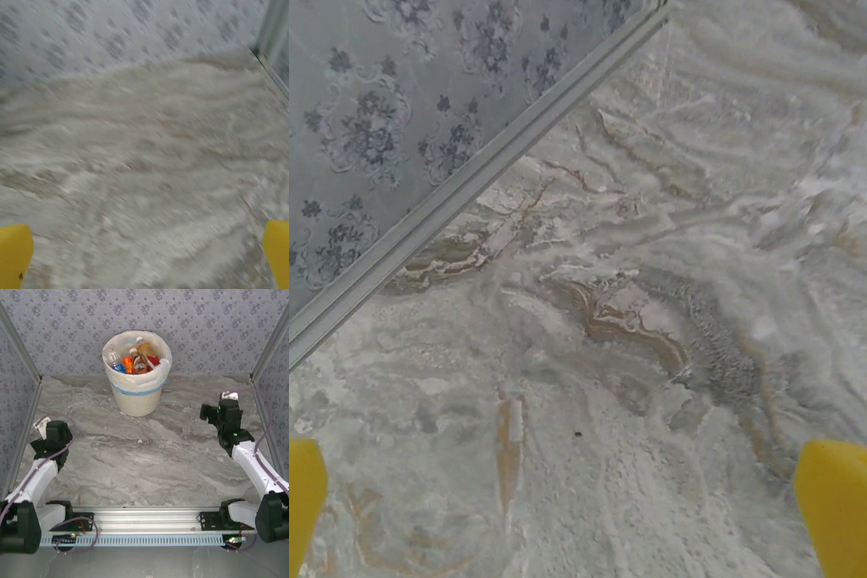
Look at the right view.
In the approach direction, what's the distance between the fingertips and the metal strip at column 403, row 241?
Close to 23.0 centimetres.

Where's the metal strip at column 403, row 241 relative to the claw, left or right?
I'd say left.

